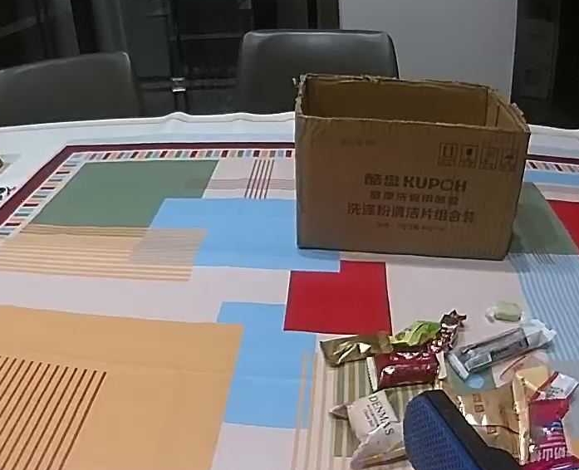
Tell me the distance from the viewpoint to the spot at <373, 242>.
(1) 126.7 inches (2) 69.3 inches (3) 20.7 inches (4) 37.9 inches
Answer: (3)
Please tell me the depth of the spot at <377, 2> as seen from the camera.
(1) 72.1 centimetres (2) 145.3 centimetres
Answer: (2)
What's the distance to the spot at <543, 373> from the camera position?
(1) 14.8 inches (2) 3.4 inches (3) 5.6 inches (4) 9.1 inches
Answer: (1)
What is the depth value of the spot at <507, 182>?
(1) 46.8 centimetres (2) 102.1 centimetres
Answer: (1)
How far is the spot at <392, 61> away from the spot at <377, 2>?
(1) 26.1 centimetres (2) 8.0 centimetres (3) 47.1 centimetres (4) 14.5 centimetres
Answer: (3)
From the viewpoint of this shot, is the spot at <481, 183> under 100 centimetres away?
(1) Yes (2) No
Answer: (1)
